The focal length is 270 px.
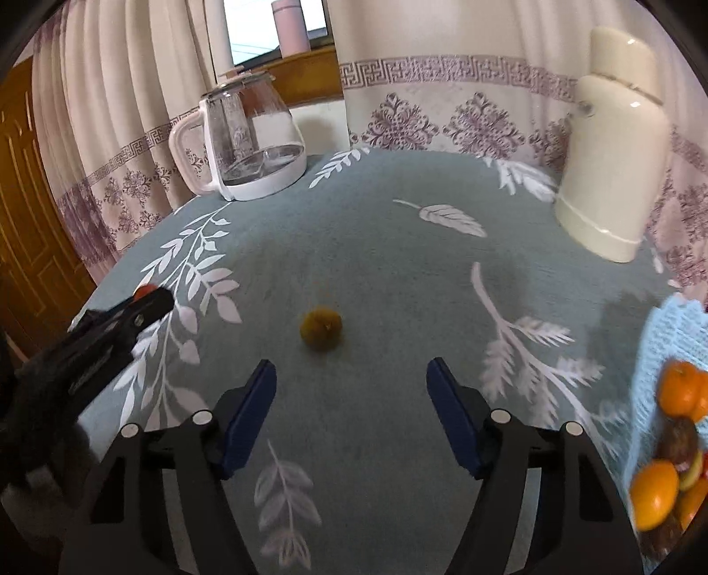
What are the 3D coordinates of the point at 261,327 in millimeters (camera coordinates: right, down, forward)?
(-69, 27, 198)

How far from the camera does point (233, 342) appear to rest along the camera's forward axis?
191 mm

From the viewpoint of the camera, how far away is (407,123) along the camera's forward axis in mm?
423

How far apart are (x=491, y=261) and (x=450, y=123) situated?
0.338 m

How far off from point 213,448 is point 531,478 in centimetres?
14.7

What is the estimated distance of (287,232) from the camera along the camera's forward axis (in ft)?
0.924

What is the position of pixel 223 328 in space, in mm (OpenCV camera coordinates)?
(-103, 30, 202)

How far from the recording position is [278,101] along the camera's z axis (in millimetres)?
318

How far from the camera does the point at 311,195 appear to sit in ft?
1.104

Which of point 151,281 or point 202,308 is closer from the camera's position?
point 202,308

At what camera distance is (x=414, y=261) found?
21.8 cm

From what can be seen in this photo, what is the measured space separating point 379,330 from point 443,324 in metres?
0.043

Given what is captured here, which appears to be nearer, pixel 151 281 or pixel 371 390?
pixel 371 390

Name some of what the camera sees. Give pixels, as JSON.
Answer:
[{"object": "pale blue fruit basket", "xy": [673, 336]}]

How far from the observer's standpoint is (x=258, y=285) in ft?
0.754

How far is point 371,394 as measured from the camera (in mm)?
150

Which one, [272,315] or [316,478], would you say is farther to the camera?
[272,315]

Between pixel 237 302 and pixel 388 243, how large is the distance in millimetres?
144
